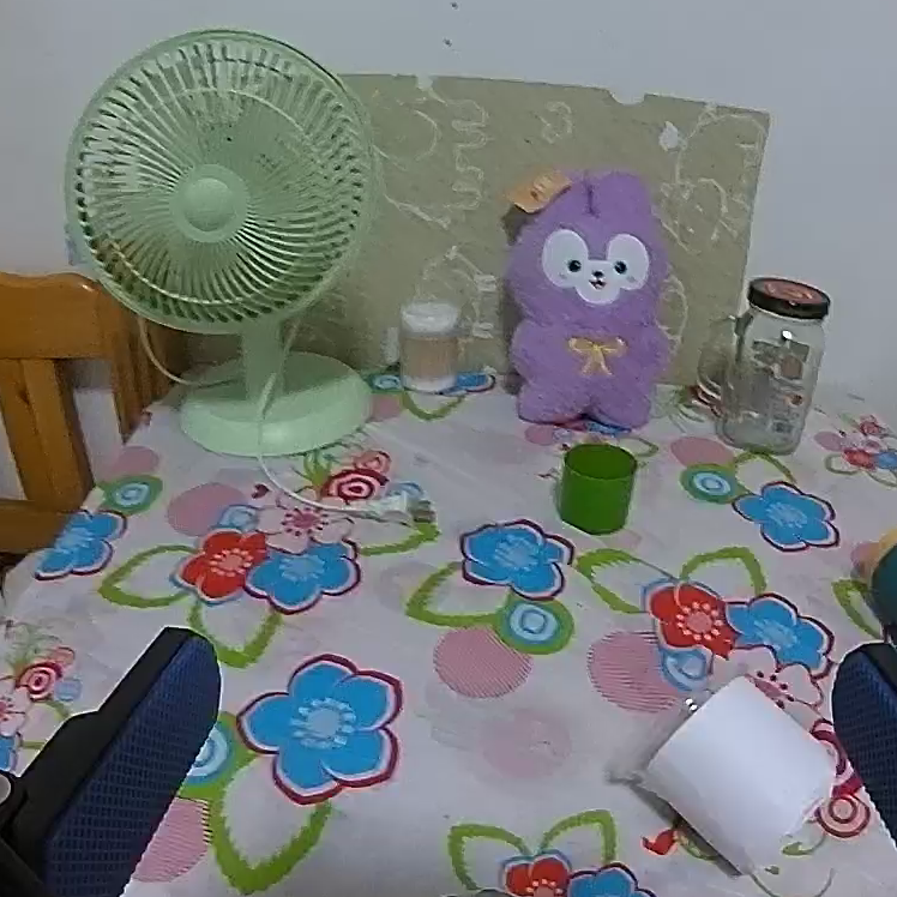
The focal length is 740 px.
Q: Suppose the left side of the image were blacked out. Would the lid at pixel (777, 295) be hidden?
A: no
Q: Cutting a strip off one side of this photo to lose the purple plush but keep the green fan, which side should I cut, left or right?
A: right
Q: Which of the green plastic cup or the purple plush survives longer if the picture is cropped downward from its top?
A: the green plastic cup
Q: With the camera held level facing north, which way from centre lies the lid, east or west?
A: east
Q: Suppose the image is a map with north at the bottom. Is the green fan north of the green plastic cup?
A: no
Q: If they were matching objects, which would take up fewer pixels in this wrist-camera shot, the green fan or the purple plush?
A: the purple plush
